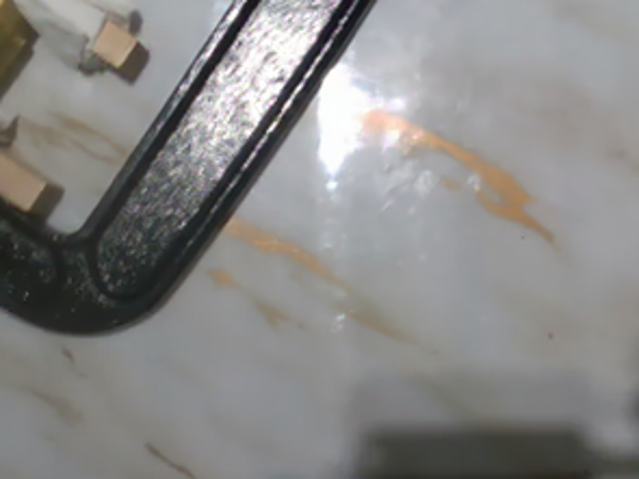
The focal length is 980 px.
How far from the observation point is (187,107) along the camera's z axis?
16.51 inches

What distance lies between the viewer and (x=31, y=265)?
1.377ft

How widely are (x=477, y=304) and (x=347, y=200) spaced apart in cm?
7.3

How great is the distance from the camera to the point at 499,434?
1.396 feet

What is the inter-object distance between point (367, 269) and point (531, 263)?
72mm

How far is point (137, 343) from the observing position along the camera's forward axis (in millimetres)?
431

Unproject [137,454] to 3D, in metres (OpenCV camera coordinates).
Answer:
(-0.081, 0.095, 0.432)

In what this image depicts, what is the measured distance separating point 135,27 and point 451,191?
15.5cm

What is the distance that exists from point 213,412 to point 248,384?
0.020 meters

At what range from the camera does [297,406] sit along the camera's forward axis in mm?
429

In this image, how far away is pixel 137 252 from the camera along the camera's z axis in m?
0.419

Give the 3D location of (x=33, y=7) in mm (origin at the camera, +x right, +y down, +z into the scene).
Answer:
(-115, -93, 402)

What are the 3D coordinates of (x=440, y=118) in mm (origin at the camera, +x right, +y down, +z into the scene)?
(53, -52, 427)

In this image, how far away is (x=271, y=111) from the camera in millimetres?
419

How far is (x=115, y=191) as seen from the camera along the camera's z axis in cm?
41.5

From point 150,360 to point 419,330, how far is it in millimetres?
119

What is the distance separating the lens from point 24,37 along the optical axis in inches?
16.53

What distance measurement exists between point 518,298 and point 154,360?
0.533 feet
